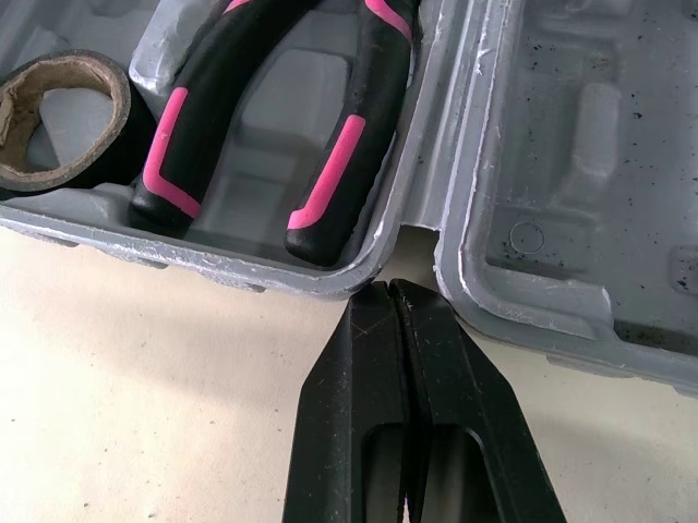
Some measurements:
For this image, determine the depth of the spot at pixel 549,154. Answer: Approximately 0.106 m
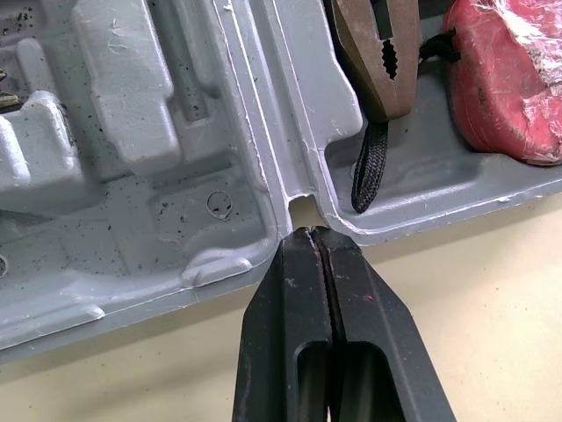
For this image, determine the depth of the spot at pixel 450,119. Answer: Approximately 0.115 m
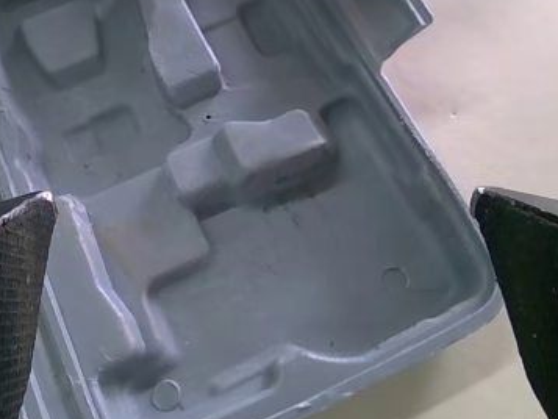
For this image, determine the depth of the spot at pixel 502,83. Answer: Approximately 0.211 m
